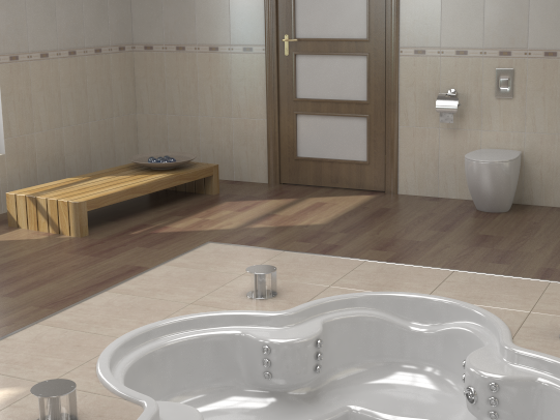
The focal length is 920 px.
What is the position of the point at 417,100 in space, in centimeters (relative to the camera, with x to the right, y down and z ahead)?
(98, -78, 647)

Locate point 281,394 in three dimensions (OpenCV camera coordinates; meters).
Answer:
(0.01, 0.83, 4.17)

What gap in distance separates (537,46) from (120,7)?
3.27 meters

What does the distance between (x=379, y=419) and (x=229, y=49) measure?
3.79m

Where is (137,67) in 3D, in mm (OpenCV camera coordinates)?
(-1160, -1160, 7495)

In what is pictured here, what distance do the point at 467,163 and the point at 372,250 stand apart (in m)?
1.14

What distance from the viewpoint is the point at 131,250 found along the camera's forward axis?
5.33 metres

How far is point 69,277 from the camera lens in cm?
485

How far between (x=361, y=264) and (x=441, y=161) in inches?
70.9

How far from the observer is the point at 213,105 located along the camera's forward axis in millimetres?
7243

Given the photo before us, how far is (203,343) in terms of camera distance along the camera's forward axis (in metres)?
4.14

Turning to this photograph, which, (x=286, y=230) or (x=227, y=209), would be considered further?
(x=227, y=209)

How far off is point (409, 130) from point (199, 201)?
1.59m

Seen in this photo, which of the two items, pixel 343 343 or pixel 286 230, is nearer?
pixel 343 343

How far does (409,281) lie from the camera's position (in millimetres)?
4643

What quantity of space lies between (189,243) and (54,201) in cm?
92

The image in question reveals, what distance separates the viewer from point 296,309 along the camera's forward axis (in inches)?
166

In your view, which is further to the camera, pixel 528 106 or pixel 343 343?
pixel 528 106

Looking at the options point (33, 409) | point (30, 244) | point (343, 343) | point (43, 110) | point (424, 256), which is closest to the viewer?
point (33, 409)

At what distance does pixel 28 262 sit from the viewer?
203 inches

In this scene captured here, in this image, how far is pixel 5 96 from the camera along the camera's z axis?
6.25 metres

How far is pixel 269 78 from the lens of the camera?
6.95 meters

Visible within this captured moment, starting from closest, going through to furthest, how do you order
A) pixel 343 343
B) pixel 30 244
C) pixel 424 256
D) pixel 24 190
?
pixel 343 343 → pixel 424 256 → pixel 30 244 → pixel 24 190
